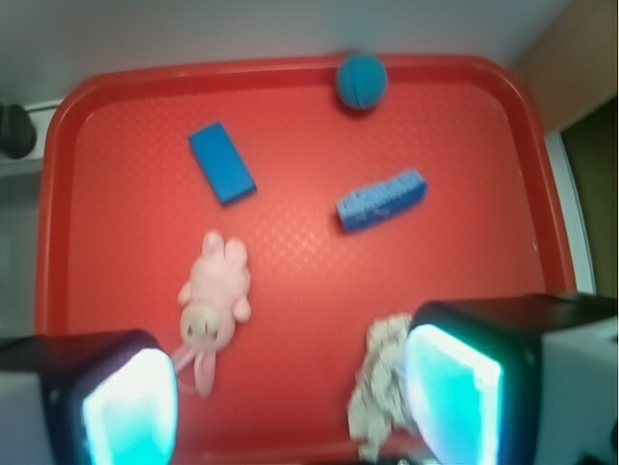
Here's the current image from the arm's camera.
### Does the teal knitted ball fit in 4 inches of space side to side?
yes

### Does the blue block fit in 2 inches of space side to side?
yes

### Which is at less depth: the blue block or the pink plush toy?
pink plush toy

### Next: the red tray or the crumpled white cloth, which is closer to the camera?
crumpled white cloth

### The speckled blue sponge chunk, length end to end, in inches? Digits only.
2.7

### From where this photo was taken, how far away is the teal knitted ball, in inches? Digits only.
9.8

